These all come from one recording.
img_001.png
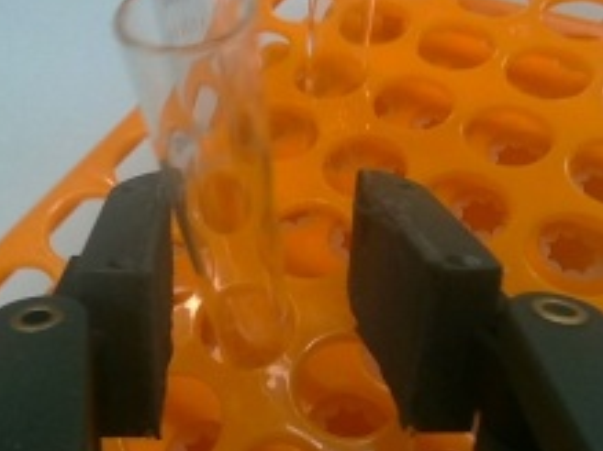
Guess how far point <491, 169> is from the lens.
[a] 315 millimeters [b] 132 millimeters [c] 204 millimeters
b

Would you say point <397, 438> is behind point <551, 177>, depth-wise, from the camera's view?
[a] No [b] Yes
a

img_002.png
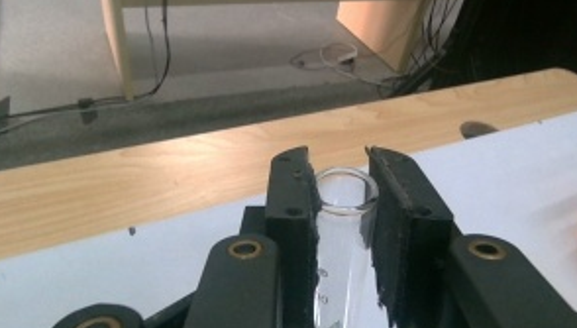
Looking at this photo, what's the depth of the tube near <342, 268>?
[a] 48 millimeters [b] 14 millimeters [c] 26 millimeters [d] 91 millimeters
d

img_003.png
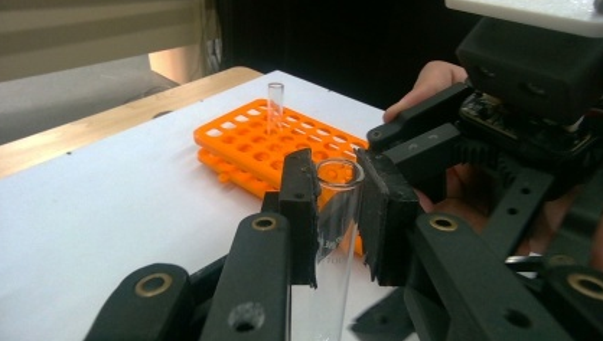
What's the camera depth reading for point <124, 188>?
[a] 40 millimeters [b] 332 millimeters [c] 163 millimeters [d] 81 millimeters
b

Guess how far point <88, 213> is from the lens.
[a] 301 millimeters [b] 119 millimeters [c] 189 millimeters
a

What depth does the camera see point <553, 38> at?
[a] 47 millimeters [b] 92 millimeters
b

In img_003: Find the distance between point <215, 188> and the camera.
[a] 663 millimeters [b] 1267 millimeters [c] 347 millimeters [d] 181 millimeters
c

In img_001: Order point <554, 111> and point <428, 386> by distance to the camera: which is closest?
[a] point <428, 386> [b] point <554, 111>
a

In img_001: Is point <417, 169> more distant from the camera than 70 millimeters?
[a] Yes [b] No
a

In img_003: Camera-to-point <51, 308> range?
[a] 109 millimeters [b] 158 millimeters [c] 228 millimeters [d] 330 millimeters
c

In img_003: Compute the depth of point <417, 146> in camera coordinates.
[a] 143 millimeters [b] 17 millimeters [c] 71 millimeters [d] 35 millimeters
a

